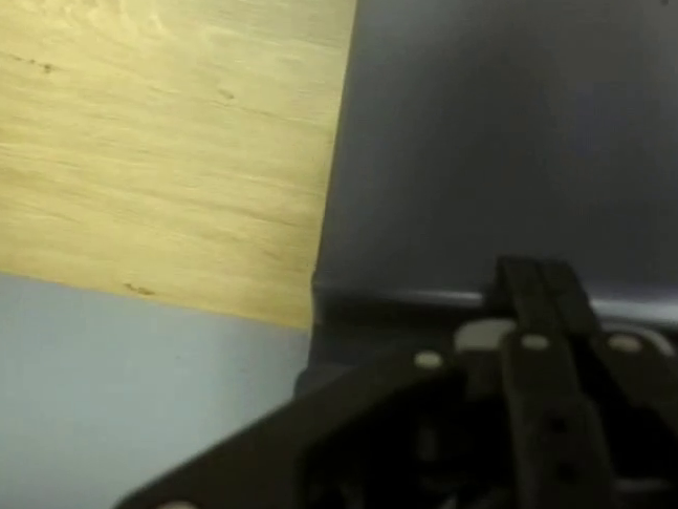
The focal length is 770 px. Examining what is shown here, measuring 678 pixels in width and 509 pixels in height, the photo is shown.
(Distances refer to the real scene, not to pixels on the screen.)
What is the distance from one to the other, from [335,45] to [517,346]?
16.75 inches

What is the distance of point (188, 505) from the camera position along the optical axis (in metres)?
0.090

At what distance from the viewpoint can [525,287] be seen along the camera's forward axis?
0.492 ft

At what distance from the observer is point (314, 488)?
0.317 feet

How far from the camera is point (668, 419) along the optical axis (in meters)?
0.098

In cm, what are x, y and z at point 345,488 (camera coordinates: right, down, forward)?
(0.1, 3.1, 10.3)

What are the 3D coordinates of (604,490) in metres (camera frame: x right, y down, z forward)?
(0.030, 0.026, 0.084)

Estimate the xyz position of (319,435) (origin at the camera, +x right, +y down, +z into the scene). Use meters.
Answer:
(-0.003, 0.024, 0.102)

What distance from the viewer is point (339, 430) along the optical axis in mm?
103

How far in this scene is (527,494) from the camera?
0.084 meters

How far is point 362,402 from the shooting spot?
0.109 metres

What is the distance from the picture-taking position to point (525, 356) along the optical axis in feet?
0.399

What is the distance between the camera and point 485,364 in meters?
0.128
